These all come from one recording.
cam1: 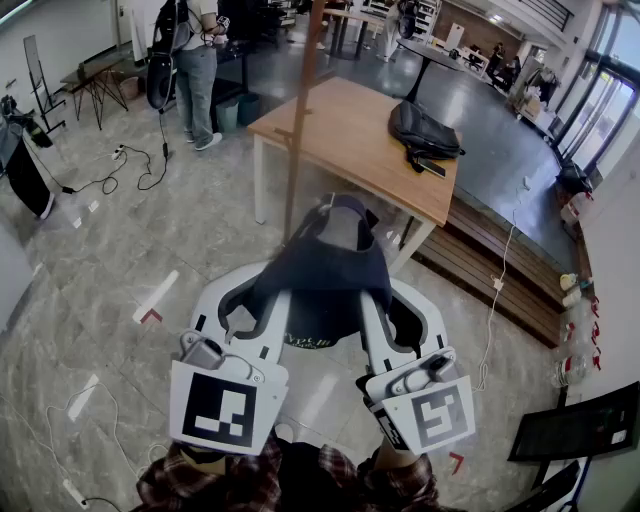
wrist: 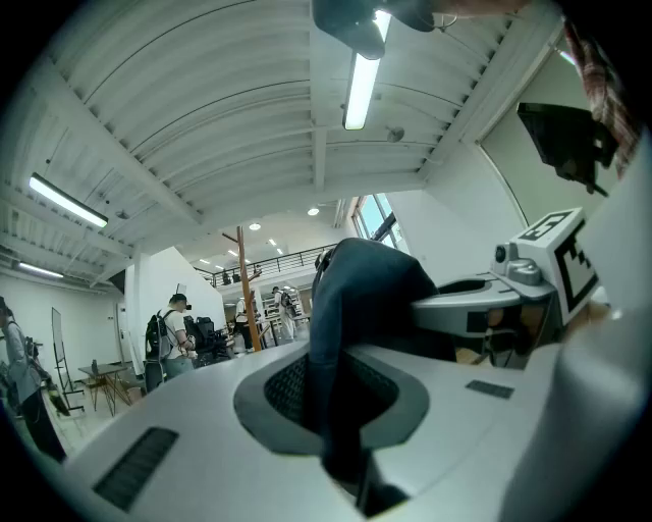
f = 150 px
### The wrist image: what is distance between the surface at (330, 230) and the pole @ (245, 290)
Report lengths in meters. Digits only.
6.40

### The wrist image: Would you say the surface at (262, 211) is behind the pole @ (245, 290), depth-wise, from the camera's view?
Yes

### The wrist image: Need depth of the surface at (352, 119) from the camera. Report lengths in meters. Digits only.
1.02

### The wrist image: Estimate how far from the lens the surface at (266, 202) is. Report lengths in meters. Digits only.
2.07

